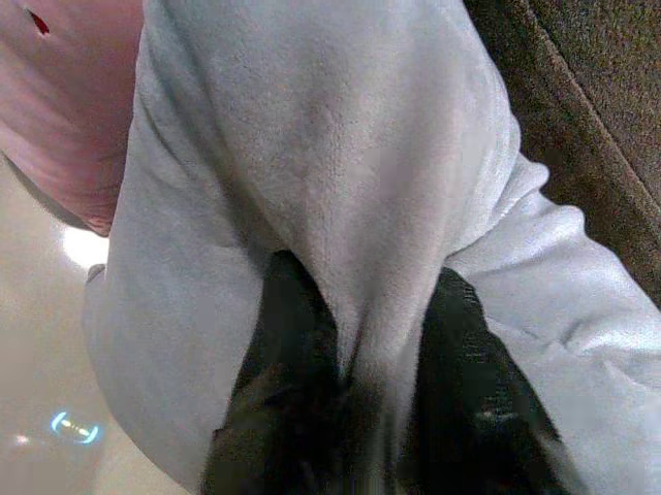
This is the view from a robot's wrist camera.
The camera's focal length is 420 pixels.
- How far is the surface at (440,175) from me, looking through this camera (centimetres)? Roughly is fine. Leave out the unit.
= 6
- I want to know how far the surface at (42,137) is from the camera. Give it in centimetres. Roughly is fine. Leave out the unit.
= 26
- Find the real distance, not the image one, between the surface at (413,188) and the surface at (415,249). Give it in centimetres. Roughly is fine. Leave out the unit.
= 1
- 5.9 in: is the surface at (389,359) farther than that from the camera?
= No.
